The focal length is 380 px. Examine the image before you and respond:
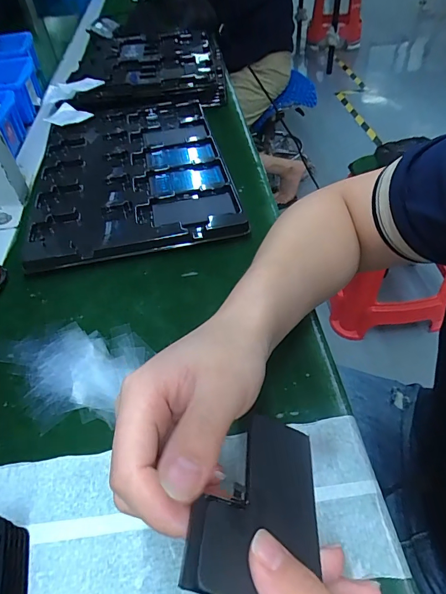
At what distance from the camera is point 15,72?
633 mm

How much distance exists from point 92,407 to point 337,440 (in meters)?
0.179

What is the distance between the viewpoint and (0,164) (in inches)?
16.44

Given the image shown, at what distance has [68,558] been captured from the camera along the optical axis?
0.741ft

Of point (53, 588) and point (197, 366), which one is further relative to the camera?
point (53, 588)

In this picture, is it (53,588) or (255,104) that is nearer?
(53,588)

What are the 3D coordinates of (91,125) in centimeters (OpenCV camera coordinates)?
(-20.0, -26.0, 58.3)

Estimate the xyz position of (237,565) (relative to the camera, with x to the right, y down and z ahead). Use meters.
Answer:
(0.005, 0.100, 0.142)

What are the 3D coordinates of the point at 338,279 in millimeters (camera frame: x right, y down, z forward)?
(94, -15, 311)

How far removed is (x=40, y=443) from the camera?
0.271 meters

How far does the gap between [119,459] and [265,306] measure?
4.42 inches

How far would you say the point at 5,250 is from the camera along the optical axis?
0.405m

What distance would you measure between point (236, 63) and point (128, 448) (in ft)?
4.291

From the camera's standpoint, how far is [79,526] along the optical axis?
0.236 metres

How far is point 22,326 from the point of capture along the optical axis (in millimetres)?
341

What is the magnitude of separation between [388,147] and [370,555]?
3.338 feet

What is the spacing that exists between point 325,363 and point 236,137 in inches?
16.65

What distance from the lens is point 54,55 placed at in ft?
5.294

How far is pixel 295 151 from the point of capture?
169.2cm

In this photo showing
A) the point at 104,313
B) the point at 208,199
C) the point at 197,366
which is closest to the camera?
the point at 197,366

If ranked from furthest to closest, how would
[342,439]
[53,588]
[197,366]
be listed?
[342,439]
[53,588]
[197,366]

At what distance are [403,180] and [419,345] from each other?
1020 millimetres
